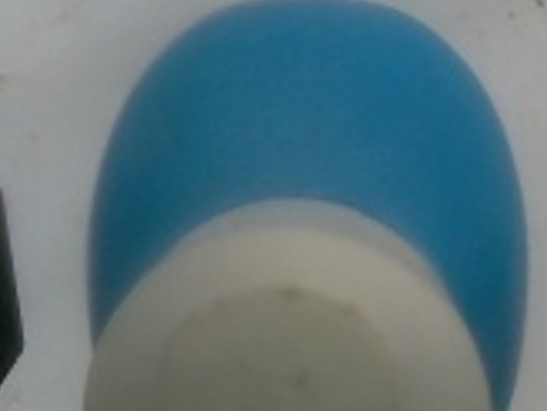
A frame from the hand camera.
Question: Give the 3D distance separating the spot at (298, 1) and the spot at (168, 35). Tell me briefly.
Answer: Somewhere around 4.4 cm.

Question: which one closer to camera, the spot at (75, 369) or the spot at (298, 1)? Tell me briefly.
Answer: It looks like the spot at (298, 1) is nearer.

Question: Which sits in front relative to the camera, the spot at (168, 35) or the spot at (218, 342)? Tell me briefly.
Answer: It looks like the spot at (218, 342) is nearer.

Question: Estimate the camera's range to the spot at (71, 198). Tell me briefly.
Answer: That's 25.2 cm.

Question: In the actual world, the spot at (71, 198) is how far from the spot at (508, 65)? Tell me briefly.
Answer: Looks like 15.2 cm.

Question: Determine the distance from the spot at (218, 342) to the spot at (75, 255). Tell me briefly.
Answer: Estimated: 21.8 cm.

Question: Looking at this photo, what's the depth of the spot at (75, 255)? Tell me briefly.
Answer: It's roughly 25.6 cm from the lens.

